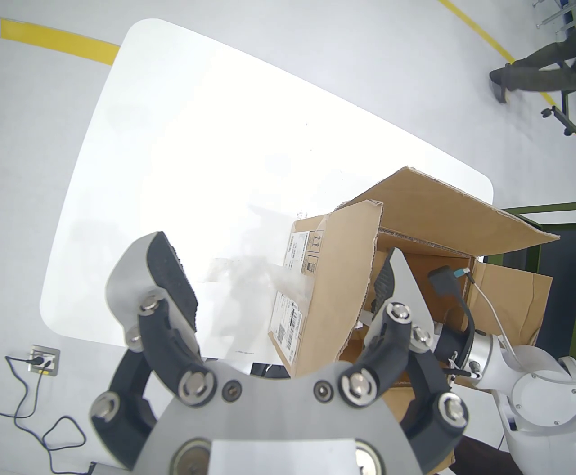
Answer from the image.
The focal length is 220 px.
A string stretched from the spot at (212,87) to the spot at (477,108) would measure 209.4 cm.
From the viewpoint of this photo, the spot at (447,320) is 39.0 cm away.
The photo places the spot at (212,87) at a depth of 39.5 cm.
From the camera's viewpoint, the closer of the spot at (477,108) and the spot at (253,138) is the spot at (253,138).
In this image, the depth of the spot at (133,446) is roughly 5.7 cm.
